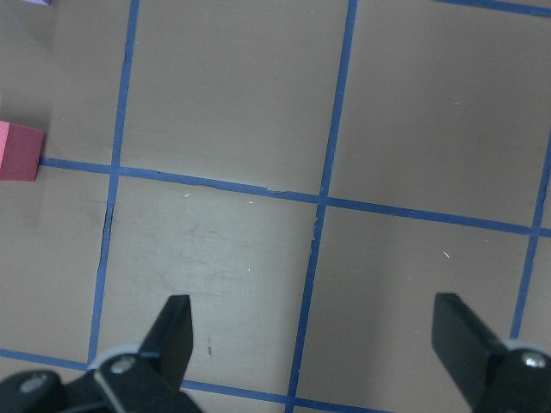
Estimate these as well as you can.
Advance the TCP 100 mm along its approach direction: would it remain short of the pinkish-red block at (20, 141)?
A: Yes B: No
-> A: Yes
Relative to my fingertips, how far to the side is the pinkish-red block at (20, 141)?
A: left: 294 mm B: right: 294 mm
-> A: left: 294 mm
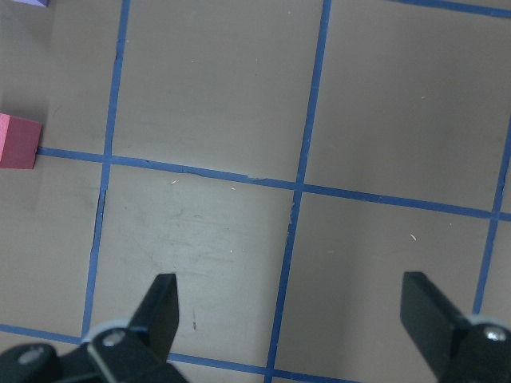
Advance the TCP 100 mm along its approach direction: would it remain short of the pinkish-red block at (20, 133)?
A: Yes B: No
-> A: Yes
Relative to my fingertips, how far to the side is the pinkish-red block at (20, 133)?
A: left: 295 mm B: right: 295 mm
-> A: left: 295 mm
